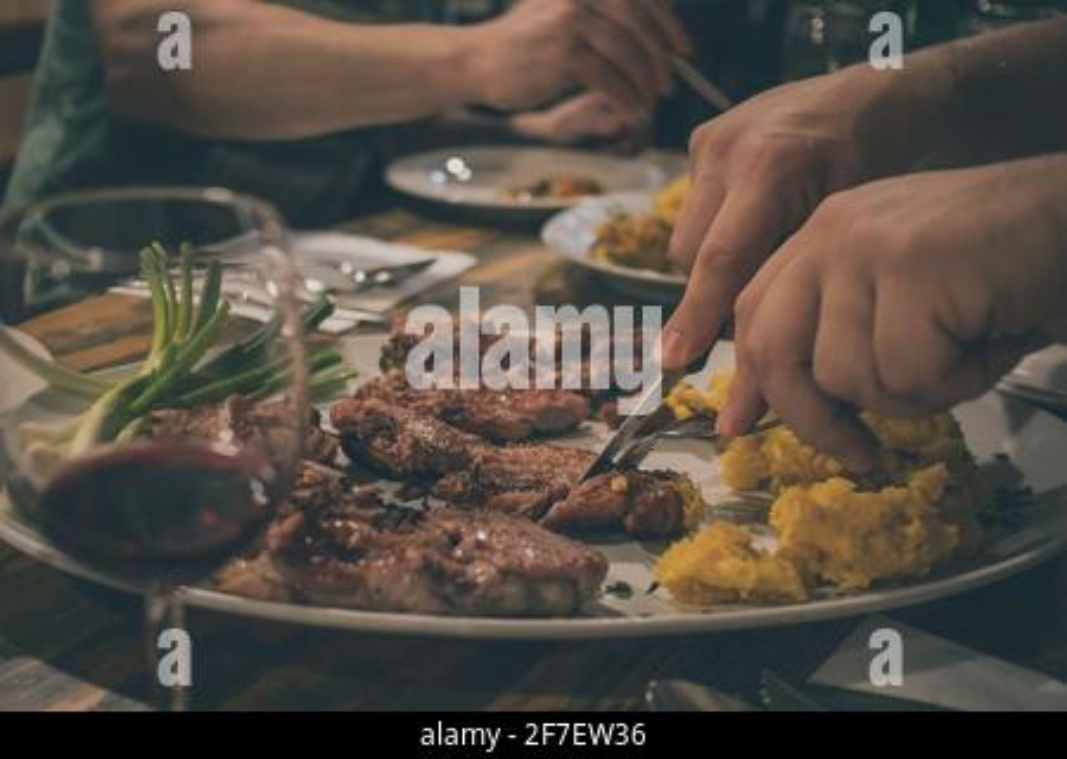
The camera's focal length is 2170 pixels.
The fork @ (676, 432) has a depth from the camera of 37.7 in.
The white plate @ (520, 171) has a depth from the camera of 62.0 in.
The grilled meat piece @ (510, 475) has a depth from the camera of 35.0 in.
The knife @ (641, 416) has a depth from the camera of 36.6 in.
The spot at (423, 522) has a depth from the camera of 31.8 in.
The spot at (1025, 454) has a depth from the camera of 36.5 in.
